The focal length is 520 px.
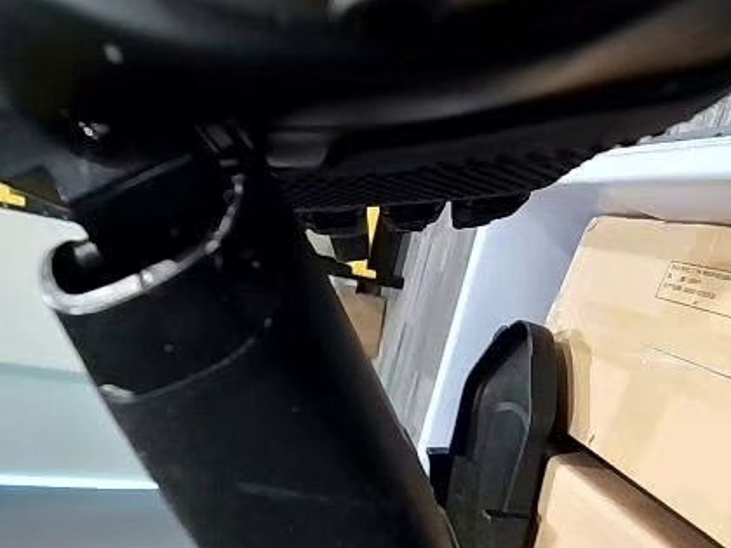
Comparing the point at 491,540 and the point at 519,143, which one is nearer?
the point at 519,143

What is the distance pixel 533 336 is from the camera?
1.498 ft

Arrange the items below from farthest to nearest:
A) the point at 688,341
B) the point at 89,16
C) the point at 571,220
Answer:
the point at 571,220 > the point at 688,341 > the point at 89,16

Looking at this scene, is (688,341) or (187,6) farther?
(688,341)

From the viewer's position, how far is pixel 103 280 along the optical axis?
6.0 cm

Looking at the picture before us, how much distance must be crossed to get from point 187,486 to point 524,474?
42.6 cm

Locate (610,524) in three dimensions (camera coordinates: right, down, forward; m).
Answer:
(0.183, 0.187, 0.377)

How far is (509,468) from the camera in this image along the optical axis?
0.439 meters

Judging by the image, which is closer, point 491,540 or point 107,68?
point 107,68

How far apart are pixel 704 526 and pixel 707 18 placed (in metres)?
0.365

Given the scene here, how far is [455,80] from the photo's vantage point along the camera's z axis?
0.182 ft

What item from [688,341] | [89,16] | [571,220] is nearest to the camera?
[89,16]

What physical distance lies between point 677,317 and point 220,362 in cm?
41.2

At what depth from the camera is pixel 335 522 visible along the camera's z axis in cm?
6.8

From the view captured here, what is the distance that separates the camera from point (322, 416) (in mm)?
64

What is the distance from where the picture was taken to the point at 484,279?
1.688 ft

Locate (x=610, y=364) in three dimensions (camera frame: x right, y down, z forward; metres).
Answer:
(0.201, 0.075, 0.432)

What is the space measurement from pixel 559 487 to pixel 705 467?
12.4 centimetres

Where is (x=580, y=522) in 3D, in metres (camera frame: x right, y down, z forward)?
(0.172, 0.198, 0.402)

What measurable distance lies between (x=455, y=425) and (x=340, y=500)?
469 millimetres

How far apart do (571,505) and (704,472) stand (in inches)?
4.54

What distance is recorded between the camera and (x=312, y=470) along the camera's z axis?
0.065m

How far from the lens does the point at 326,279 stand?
2.80 inches
